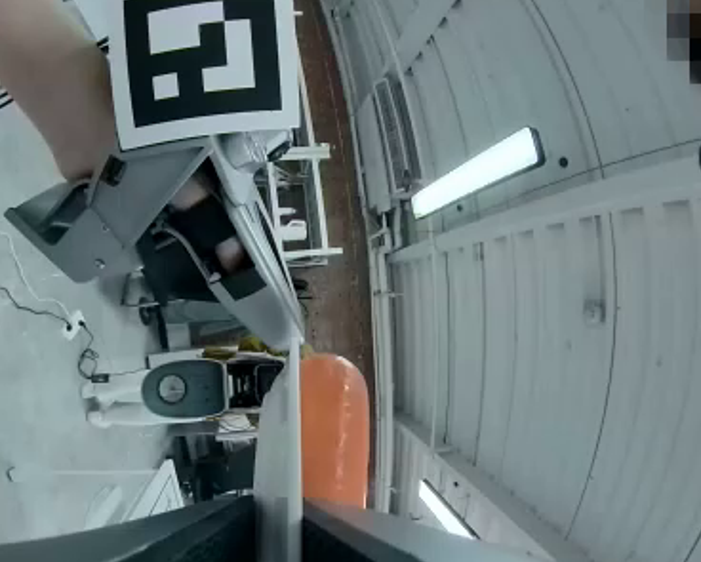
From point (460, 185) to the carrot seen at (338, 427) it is 2.04 meters.
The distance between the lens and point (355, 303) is 3.44 meters.
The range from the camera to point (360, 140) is 3.55 meters.
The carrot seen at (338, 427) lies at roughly 0.12 meters from the camera.
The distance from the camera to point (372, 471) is 3.29 meters.
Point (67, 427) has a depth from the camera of 0.94 meters.
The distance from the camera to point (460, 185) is 1.91 meters.
